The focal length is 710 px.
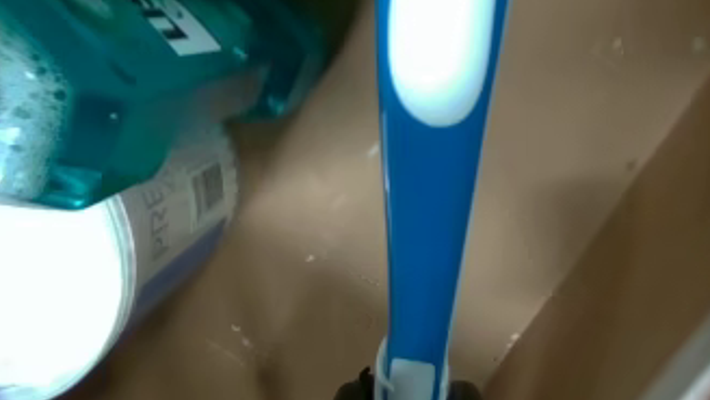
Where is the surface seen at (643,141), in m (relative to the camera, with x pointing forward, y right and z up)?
(0.208, 0.089, 0.018)

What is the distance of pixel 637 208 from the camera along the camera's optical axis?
20.6cm

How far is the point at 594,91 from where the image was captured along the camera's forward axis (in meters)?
0.207

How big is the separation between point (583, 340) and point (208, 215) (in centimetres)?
11.4

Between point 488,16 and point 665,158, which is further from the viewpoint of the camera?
point 665,158

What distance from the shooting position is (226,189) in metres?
0.225

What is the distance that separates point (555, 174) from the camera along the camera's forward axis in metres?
0.217

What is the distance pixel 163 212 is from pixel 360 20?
84mm

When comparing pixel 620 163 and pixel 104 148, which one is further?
pixel 620 163

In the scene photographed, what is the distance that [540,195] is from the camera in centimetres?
22.0

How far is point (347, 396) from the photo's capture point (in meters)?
0.088

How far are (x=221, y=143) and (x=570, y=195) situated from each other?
11.0cm

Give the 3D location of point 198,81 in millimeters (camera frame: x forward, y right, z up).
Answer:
(135, -29, 23)

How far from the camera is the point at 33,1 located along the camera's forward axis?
0.109 metres

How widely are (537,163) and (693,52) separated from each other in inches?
2.22

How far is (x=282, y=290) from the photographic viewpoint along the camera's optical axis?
250mm

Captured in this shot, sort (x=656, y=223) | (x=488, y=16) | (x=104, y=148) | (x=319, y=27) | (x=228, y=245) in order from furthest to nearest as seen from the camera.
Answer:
(x=228, y=245), (x=319, y=27), (x=656, y=223), (x=104, y=148), (x=488, y=16)

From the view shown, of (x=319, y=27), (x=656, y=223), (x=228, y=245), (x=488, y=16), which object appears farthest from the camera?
(x=228, y=245)

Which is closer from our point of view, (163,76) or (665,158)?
(163,76)

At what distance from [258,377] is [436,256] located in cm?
19.8

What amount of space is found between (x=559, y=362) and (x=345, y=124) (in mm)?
98

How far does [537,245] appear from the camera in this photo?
22.4 centimetres

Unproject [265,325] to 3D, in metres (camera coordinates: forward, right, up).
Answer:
(0.256, -0.031, -0.044)
